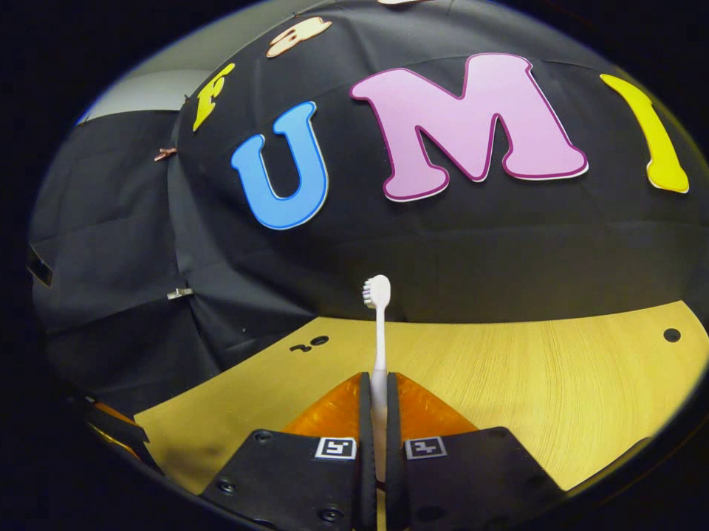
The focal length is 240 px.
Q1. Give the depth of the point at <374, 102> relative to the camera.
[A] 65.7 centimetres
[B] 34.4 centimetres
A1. B

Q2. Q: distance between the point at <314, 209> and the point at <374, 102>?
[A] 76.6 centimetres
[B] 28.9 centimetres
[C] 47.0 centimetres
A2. B

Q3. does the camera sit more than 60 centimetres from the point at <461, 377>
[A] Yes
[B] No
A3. B

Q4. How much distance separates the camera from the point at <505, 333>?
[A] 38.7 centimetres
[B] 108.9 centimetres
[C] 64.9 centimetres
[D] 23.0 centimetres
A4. A

